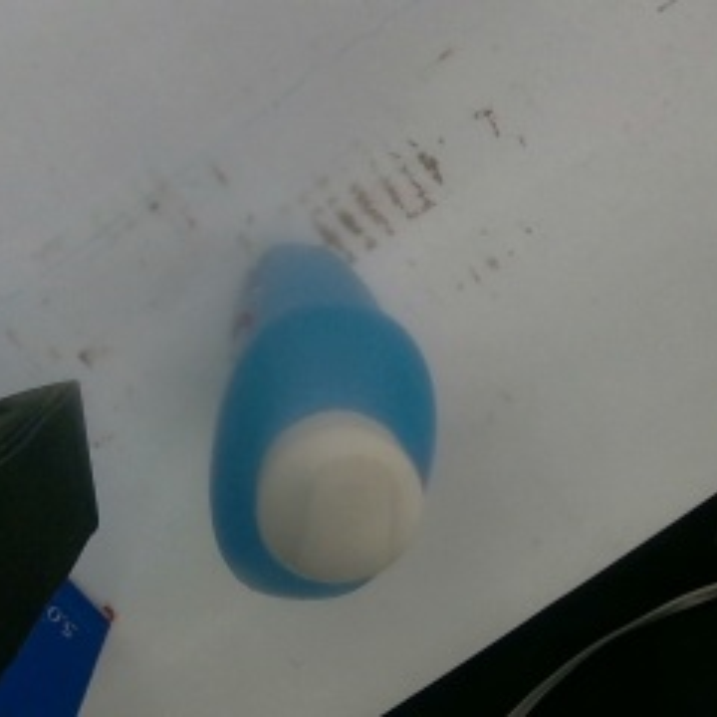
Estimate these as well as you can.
**Looking at the cap, how wide is it? A rough figure will do.**
It measures about 3 cm.

